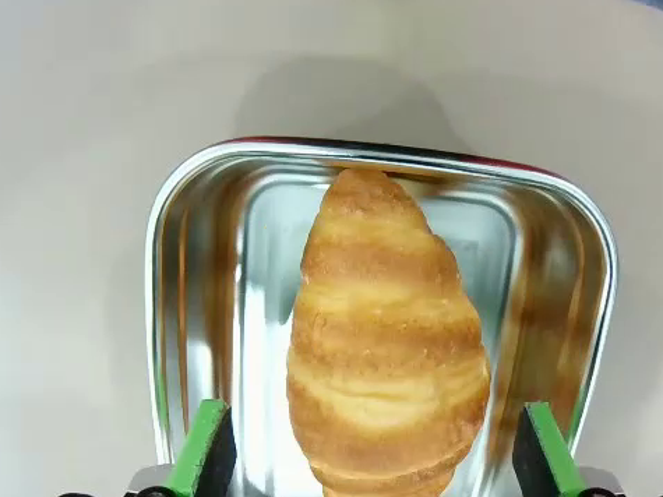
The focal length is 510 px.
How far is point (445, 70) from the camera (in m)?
0.166
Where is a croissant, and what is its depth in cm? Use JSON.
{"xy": [388, 377], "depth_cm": 14.0}
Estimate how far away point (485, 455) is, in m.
0.198
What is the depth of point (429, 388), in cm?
14.2
